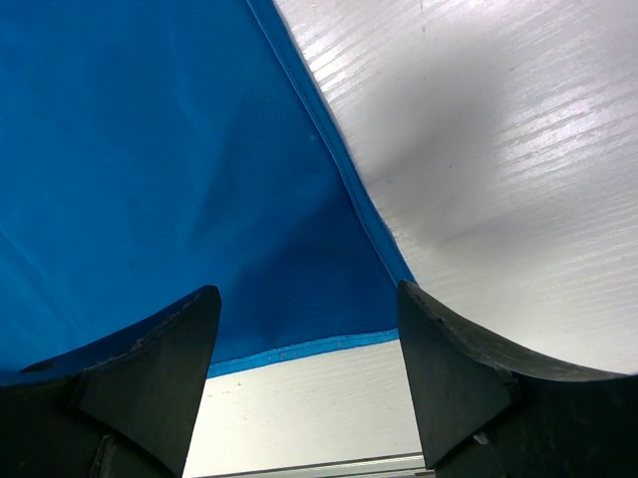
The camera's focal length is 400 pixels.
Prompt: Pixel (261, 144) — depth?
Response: 16.9 centimetres

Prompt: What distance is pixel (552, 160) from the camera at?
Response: 14.1 centimetres

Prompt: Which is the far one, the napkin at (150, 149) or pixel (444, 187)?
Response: the napkin at (150, 149)

